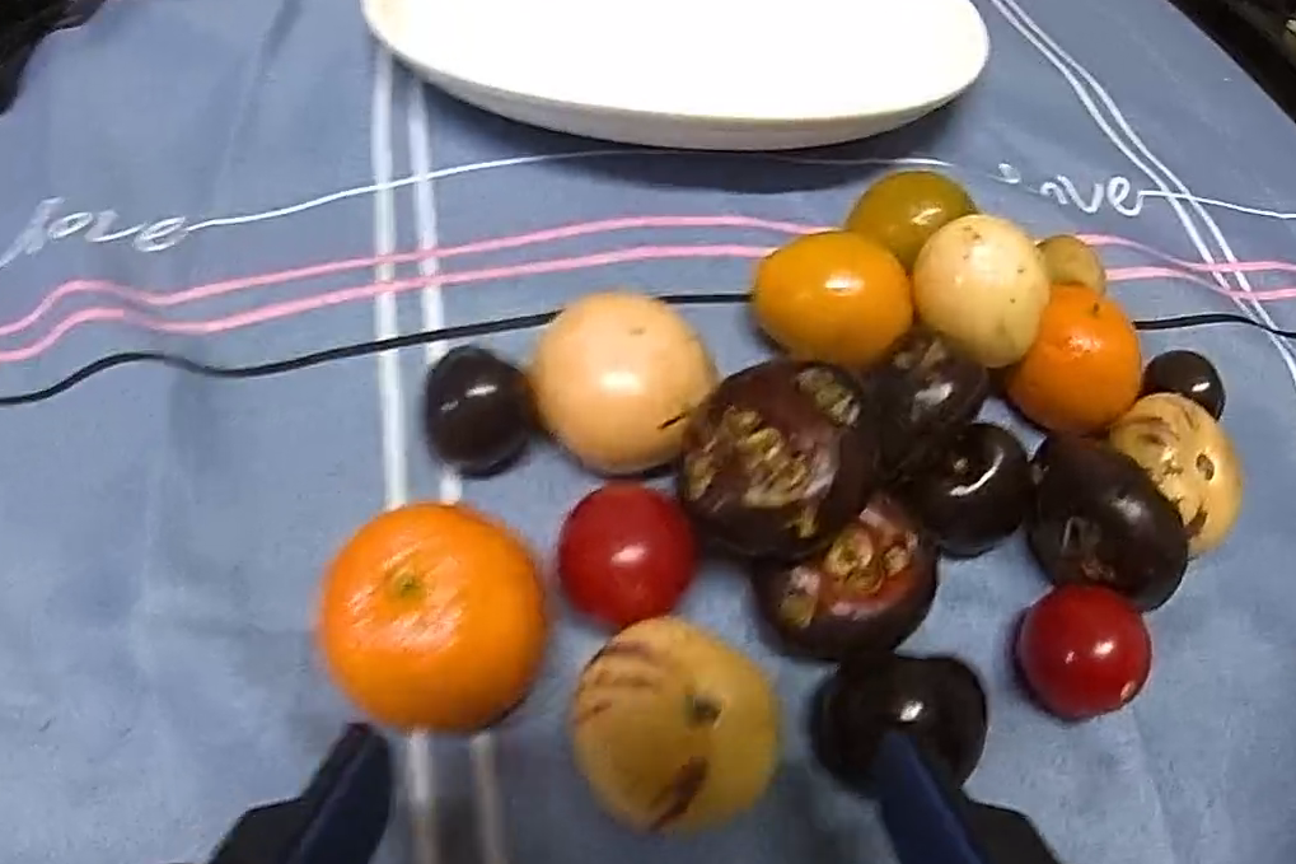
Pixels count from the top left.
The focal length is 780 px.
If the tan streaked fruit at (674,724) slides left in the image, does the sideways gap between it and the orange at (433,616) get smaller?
Yes
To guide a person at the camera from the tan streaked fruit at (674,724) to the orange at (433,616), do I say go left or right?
Left
